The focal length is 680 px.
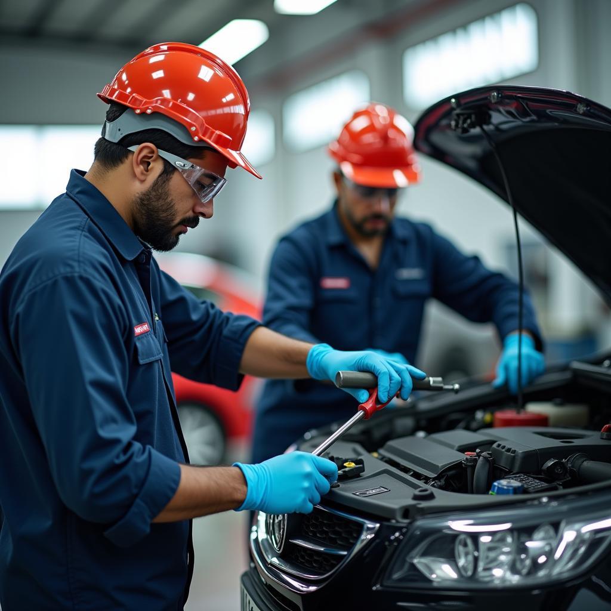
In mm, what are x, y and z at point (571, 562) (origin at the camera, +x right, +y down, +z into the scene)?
(450, 435, 1158)

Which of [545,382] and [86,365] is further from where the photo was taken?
[545,382]

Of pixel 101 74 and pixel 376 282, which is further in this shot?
pixel 101 74

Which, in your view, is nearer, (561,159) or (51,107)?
(561,159)

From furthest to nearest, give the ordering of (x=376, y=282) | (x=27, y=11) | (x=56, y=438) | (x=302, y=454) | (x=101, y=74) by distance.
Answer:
(x=101, y=74) > (x=27, y=11) > (x=376, y=282) > (x=302, y=454) > (x=56, y=438)

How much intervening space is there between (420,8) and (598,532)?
8035 millimetres

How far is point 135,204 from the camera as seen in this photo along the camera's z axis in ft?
4.67

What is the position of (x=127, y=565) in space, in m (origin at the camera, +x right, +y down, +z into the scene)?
(-0.34, 0.50, 1.32)

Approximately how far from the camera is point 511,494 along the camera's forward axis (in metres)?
1.32

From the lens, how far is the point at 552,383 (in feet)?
7.29

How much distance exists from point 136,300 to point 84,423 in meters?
0.35

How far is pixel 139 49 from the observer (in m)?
10.9

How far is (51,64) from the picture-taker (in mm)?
10680

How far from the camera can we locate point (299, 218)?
1203 centimetres

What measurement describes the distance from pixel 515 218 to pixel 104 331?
4.17ft

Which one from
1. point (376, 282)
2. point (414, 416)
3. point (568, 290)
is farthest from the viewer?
point (568, 290)

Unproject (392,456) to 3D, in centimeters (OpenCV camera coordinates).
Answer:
(21, 37, 168)

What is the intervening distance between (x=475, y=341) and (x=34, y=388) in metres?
5.27

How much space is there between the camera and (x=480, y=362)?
5984 millimetres

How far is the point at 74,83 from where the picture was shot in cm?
1080

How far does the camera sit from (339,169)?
269cm

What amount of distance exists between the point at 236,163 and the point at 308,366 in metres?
0.67

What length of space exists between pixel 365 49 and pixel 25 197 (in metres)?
5.69
